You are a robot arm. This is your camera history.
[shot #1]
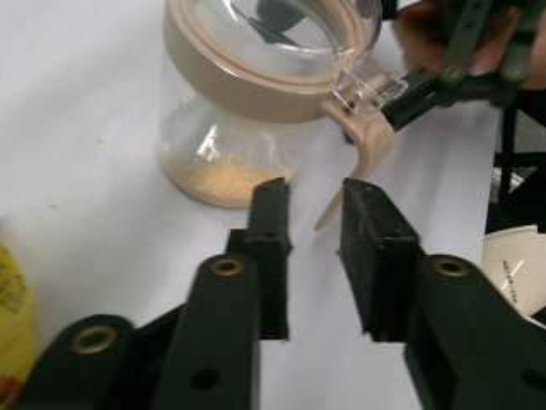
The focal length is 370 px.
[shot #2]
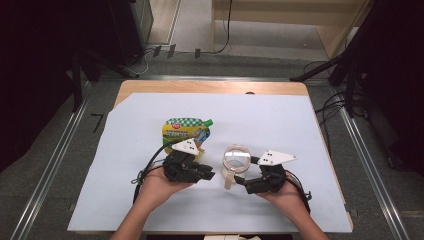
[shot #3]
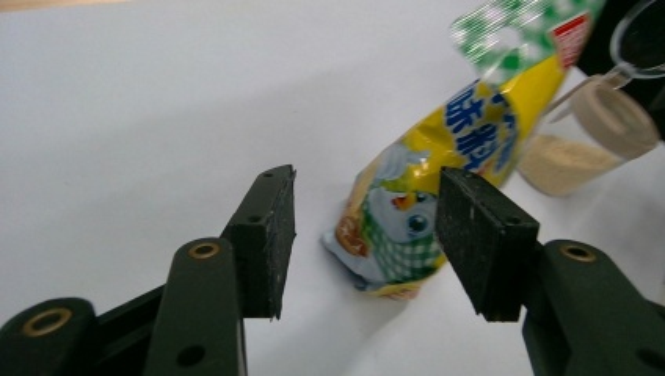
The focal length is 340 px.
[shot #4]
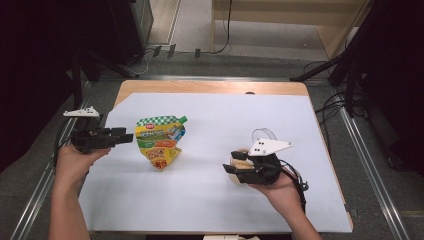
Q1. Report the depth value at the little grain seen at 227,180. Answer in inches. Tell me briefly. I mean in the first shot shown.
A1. Roughly 7.0 inches from the viewpoint.

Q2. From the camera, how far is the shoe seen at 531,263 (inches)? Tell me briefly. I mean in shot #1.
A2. Looks like 10.3 inches.

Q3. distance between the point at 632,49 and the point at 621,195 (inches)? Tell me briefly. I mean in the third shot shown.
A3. About 7.2 inches, straight-line.

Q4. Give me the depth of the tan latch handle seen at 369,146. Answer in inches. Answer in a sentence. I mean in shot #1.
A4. That's 5.3 inches.

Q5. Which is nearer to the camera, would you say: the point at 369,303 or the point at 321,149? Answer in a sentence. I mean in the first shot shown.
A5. I'd say the point at 369,303.

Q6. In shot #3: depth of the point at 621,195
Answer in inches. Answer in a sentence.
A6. I'd estimate 16.1 inches.

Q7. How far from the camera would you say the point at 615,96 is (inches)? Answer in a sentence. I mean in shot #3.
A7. The camera is 12.8 inches from the point at 615,96.

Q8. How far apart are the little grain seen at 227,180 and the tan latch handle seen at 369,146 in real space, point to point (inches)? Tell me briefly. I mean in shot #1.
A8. Approximately 2.8 inches.

